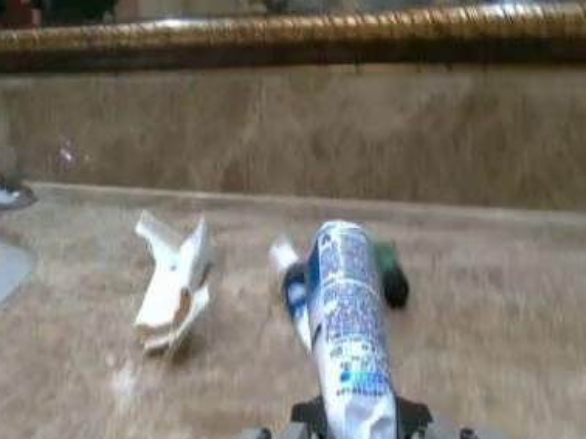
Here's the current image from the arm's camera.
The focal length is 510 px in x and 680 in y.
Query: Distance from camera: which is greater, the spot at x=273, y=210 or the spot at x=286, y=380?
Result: the spot at x=273, y=210
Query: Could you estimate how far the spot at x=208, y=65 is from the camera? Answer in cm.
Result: 67.9 cm
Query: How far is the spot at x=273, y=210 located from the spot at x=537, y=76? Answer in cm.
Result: 33.5 cm
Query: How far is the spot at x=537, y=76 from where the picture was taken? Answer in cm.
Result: 54.2 cm
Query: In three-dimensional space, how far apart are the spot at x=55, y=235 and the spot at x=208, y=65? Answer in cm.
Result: 25.3 cm
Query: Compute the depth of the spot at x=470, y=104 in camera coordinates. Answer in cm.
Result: 57.5 cm
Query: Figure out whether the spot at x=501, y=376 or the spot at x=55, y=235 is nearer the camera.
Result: the spot at x=501, y=376
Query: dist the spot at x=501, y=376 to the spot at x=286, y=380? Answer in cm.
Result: 16.5 cm
